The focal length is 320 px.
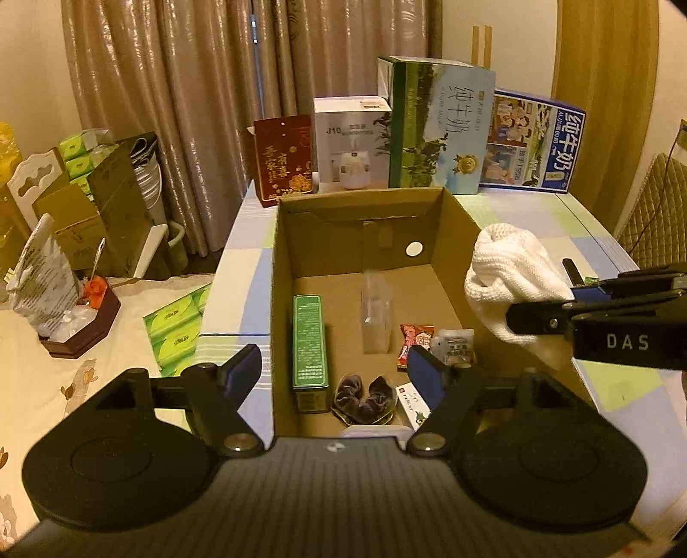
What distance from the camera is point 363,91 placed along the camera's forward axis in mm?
1288

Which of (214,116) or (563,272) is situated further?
(214,116)

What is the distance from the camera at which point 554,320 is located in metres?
0.146

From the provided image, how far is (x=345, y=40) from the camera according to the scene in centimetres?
112.8

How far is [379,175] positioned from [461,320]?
336 millimetres

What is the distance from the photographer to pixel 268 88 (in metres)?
1.226

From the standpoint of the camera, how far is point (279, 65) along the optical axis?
1181 millimetres

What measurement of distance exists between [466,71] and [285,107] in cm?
105.2

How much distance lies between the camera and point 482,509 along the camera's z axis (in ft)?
0.128

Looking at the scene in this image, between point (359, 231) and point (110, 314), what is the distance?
2.539 feet

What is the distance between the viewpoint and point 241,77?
1.214m

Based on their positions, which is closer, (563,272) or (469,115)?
(563,272)

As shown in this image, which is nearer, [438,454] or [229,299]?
[438,454]

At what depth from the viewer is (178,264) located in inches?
58.74

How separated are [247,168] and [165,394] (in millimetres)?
1591

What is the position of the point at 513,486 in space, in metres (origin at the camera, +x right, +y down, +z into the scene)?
(0.032, 0.039, 0.042)

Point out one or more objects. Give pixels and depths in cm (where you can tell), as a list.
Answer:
- white knitted cloth [510,275]: 16.5 cm
- red snack packet [412,339]
- open cardboard box [282,265]
- dark purple scrunchie [365,396]
- red box [282,159]: 56.1 cm
- green carton [309,348]: 29.6 cm

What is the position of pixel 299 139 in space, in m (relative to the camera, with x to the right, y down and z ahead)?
(-0.065, -0.242, 0.547)
